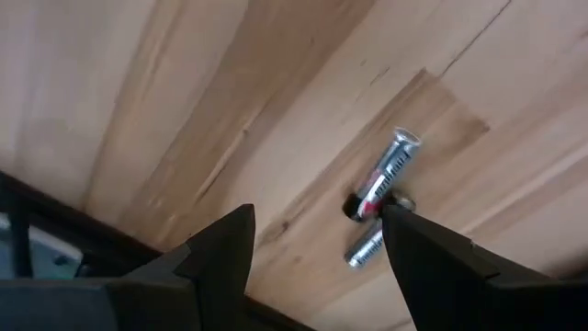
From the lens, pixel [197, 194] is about 6.5 in away.
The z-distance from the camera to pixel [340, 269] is 7.5 in.
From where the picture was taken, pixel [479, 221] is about 6.3 in away.
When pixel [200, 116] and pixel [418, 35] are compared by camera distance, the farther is pixel [200, 116].
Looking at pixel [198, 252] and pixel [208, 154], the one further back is pixel [208, 154].
